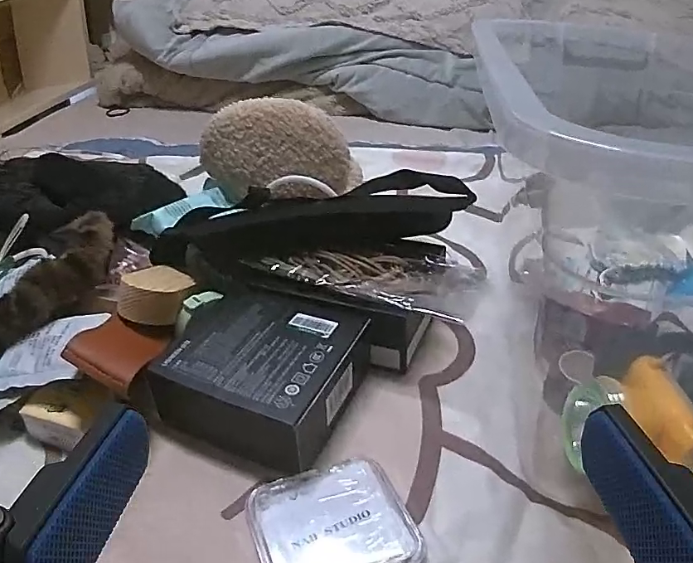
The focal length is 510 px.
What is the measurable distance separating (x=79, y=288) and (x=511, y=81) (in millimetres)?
299

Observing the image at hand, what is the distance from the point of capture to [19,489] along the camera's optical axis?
23.8 centimetres

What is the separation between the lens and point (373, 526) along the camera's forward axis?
21.9 centimetres

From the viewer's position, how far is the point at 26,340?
298mm

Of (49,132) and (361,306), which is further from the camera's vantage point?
(49,132)

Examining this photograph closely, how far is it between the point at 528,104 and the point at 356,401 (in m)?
0.20

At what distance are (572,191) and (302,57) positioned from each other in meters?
0.77

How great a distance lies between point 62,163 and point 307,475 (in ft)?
1.19

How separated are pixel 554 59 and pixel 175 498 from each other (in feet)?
1.51

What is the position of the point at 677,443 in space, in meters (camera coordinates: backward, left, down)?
(-0.208, -0.164, 0.083)

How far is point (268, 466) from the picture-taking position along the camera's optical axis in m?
0.26

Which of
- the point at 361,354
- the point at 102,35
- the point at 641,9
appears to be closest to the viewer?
the point at 361,354

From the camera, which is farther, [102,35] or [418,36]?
[102,35]

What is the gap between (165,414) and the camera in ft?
0.92

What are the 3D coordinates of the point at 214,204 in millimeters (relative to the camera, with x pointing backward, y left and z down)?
(-428, 114, -66)

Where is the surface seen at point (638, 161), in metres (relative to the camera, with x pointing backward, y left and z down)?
(-0.118, -0.078, -0.032)

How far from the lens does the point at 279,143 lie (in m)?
0.42

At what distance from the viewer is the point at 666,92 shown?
39.9 centimetres

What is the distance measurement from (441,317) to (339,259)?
0.09m

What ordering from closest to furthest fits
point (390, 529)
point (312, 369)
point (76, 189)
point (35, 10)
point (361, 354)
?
point (390, 529), point (312, 369), point (361, 354), point (76, 189), point (35, 10)

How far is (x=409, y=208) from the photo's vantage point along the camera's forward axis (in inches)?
13.72

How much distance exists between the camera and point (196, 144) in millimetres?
704

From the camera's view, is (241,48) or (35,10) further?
(35,10)
